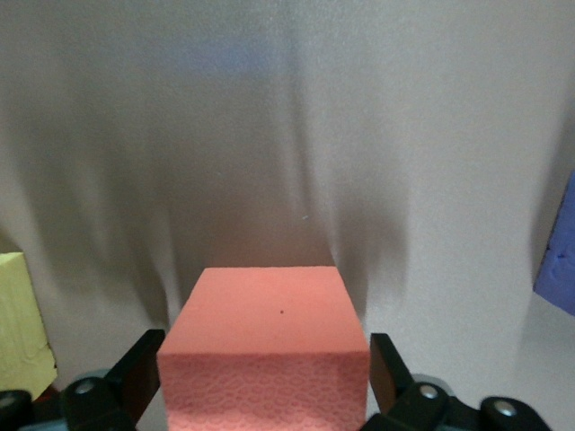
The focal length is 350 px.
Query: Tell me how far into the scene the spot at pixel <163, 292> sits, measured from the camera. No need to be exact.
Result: Around 6 inches
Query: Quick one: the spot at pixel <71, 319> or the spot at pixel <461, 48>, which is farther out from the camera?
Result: The spot at pixel <71, 319>
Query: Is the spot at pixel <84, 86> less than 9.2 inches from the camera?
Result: Yep
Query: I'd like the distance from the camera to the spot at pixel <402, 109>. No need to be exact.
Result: Around 5 inches
